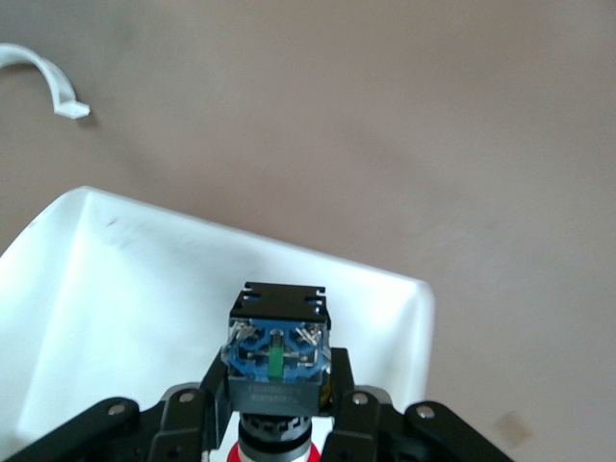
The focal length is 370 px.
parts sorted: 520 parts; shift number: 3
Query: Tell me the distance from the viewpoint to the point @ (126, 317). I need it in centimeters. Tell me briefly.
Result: The depth is 34.4 cm.
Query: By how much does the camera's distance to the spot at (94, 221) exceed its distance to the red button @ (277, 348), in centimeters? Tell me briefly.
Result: 19.2 cm.
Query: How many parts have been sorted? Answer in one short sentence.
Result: 520 parts have been sorted.
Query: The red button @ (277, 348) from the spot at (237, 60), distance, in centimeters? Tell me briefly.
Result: About 39.0 cm apart.
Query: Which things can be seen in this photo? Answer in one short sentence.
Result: A white tray, a switch-like part with a black top and blue and red parts, a curved white piece, and black gripper fingers are in view.
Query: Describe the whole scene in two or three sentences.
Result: Black gripper fingers at the bottom of the view hold a small switch-like part with a black top, a clear and blue middle and some red below. Behind it is a white tray on a plain brownish surface. A curved white piece lies at the upper left.
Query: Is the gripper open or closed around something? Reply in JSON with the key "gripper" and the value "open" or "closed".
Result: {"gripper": "closed"}
